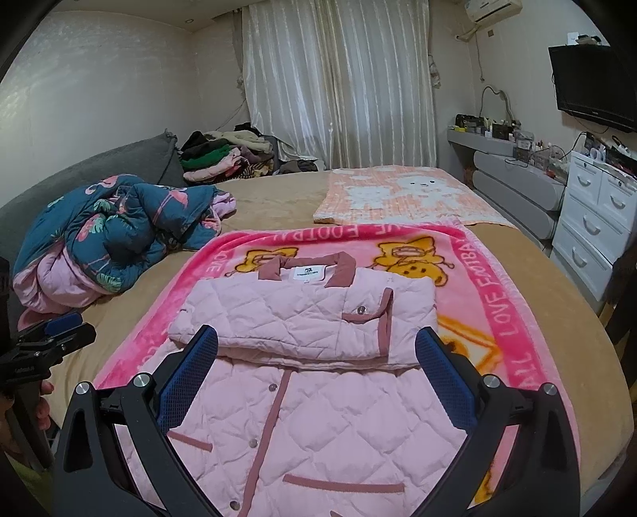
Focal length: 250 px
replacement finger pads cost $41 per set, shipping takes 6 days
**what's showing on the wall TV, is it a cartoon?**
No, the screen on the wall is dark with nothing showing.

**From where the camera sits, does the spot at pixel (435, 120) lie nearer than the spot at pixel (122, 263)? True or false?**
false

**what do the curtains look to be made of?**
Shiny satin-like fabric

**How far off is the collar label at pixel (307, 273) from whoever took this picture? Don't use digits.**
sixty centimetres

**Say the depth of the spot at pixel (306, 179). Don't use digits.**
one hundred fifty-five centimetres

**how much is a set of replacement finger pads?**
A set of replacement finger pads costs $41.

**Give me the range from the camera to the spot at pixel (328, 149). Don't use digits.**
two hundred fifty-two centimetres

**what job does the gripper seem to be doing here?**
Folding a quilted jacket

